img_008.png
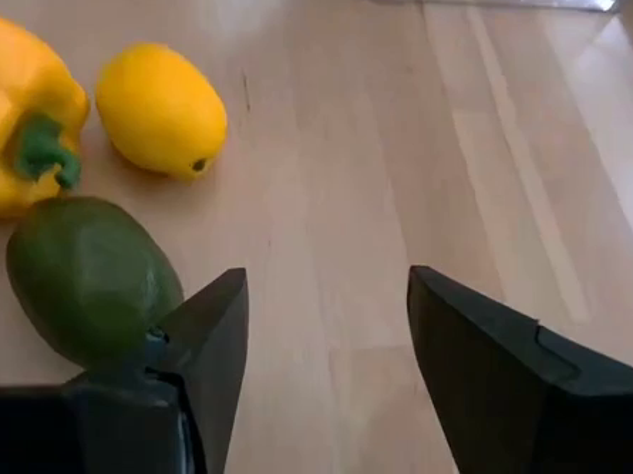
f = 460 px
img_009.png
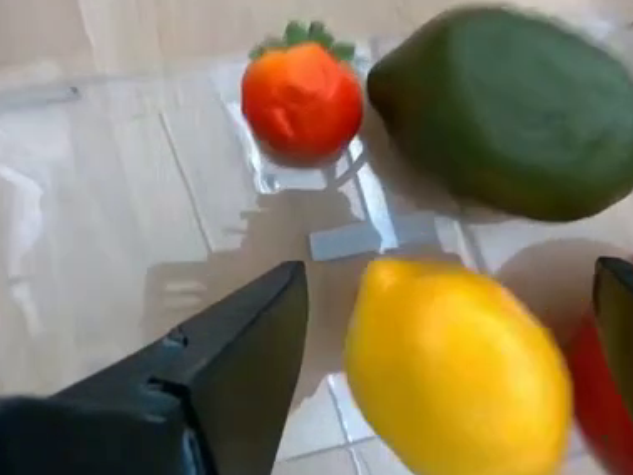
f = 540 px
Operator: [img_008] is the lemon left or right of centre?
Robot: Left
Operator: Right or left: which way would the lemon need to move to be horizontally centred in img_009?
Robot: Left
